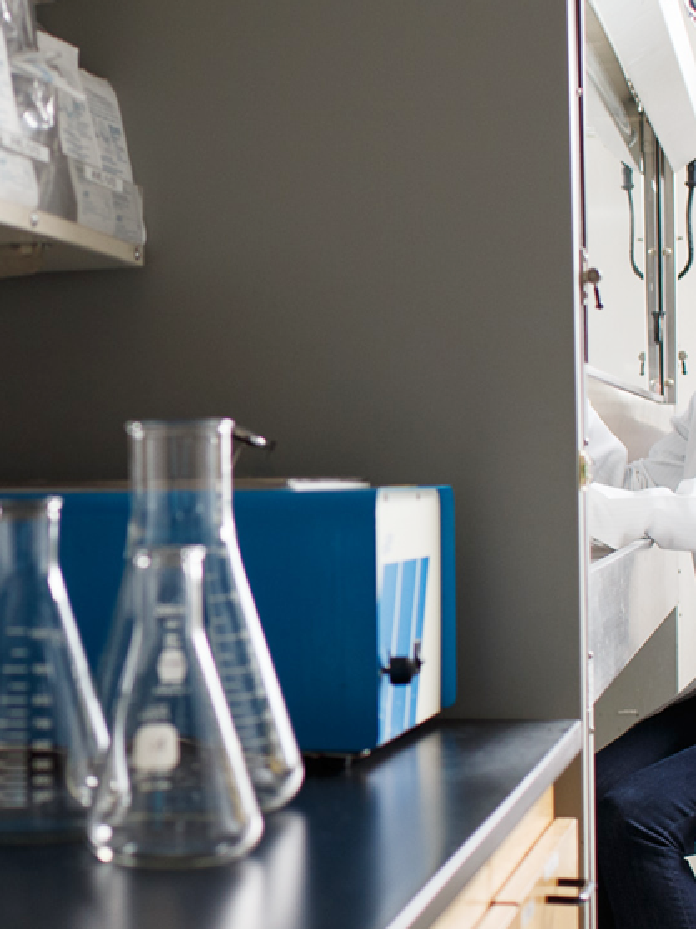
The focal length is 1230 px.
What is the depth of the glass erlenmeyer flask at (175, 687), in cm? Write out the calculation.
Edge pixels: (177, 545), (175, 869)
Real span ≈ 18.0 cm
Span in pixels = √((177 − 175)² + (869 − 545)²) = 324 px
Distance from the camera = focal length × real span ÷ span in pixels = 1230 × 18.0 ÷ 324 = 68.3 cm
